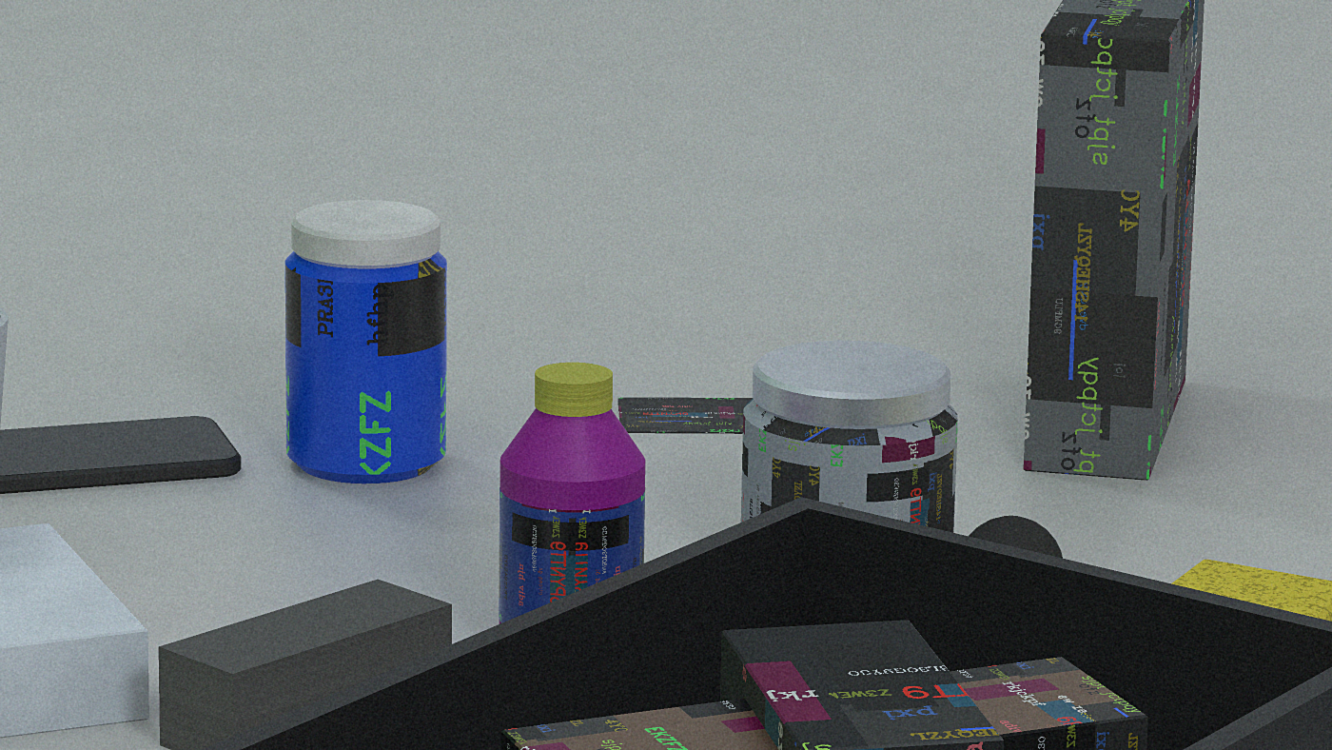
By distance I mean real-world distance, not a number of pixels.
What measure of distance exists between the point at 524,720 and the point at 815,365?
28.8 centimetres

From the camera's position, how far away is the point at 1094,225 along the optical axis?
2.036 meters

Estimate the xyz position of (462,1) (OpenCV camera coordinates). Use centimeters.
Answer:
(-13.1, -24.0, 302.2)

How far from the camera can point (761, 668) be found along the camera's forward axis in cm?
157.7

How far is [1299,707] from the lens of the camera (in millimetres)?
1576

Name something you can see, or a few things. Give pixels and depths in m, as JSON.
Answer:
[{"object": "jar", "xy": [365, 342], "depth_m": 2.016}, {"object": "bottle", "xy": [568, 492], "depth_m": 1.788}]

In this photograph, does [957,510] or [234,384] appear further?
[234,384]

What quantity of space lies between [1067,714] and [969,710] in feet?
0.156

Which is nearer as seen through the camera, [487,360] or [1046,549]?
[1046,549]

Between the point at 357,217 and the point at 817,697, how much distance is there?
0.547 m

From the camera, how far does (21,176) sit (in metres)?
2.557

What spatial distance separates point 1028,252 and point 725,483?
1.425 feet

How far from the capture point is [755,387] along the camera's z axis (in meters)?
1.874

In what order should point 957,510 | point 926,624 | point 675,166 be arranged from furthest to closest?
1. point 675,166
2. point 957,510
3. point 926,624

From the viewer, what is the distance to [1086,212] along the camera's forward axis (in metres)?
2.035

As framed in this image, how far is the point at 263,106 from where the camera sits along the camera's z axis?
107.42 inches

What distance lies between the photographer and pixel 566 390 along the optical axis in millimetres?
1790

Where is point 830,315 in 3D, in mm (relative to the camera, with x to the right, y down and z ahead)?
(81, -29, 2314)
